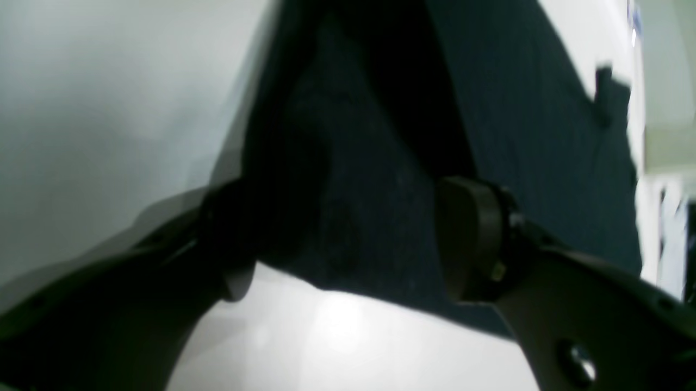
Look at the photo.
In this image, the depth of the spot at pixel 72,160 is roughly 0.078 m.
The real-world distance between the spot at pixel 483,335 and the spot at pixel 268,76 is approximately 0.205 m.
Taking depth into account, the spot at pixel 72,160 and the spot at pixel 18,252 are 0.026 m apart.
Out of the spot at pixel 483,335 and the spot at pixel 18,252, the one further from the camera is the spot at pixel 483,335.
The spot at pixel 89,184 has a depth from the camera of 0.081 m.
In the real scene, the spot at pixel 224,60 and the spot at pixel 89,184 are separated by 0.056 m, point to point.
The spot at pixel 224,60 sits 0.102 m from the camera.
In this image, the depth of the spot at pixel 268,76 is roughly 0.114 m.
